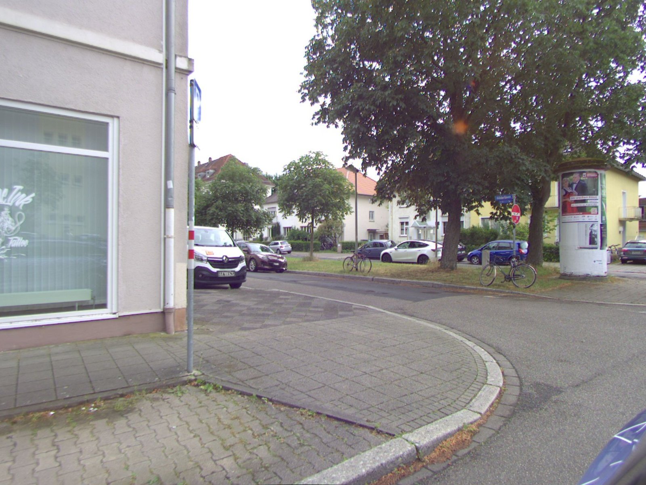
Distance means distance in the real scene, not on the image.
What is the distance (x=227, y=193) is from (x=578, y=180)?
2474 centimetres

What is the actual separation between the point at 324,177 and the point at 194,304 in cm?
1669

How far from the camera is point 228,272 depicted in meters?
11.7

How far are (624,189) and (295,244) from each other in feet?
105

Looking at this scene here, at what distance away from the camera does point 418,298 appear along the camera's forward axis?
10138 millimetres

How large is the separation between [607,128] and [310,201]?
14.2m

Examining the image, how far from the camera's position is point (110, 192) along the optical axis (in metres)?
5.41

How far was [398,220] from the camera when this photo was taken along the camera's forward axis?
42982mm

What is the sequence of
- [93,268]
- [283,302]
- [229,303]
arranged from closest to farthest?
[93,268] → [229,303] → [283,302]

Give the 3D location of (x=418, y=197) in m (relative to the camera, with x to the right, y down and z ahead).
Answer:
(4.68, -2.11, 19.85)

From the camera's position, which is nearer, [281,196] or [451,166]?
[451,166]

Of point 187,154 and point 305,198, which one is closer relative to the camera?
point 187,154

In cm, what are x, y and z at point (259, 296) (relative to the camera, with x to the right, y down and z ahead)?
(-162, 130, 1000)

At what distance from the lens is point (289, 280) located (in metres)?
14.6

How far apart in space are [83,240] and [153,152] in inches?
60.6

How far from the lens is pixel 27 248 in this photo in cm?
513

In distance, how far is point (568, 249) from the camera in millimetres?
14567

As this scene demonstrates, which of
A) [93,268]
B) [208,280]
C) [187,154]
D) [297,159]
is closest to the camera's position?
[93,268]

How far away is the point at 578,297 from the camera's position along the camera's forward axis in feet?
36.0

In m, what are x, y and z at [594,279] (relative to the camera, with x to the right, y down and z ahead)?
(9.14, 1.21, 14.01)

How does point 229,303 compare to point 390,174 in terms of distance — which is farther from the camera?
point 390,174

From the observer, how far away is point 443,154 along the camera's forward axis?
18.4 metres

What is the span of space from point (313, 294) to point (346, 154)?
22.1ft
